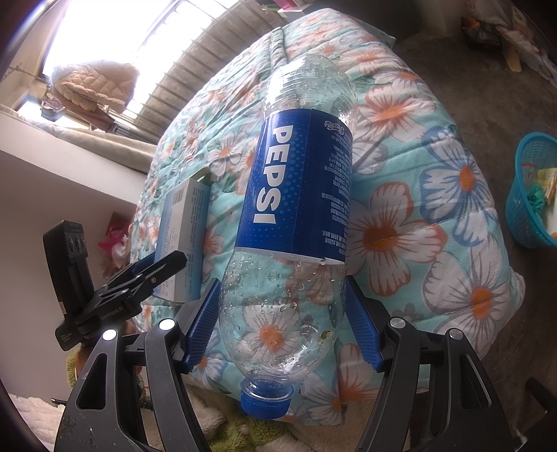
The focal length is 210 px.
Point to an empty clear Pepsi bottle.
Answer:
(296, 195)

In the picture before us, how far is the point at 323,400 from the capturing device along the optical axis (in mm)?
106

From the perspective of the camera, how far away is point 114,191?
1.026 metres

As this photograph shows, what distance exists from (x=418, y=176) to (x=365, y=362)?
115 millimetres

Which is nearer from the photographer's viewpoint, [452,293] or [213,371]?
[452,293]

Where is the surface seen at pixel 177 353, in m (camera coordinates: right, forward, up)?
(-0.041, 0.064, -0.047)

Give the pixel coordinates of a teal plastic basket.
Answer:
(533,198)

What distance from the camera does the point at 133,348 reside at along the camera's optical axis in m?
0.062

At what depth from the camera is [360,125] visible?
0.143 meters

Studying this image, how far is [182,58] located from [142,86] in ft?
1.754

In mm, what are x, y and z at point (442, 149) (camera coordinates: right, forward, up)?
(100, 102, 50)

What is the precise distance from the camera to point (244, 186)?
7.53 inches

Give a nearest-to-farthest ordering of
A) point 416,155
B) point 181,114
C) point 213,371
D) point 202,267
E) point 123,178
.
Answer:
point 416,155, point 213,371, point 202,267, point 181,114, point 123,178

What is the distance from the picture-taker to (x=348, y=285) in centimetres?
10.8

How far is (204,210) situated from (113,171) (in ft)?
4.603

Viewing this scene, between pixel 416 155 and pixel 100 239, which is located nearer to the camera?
pixel 416 155

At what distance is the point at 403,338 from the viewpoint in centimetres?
6.5

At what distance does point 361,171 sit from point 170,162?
38.9 cm

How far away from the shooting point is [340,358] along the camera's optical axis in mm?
110
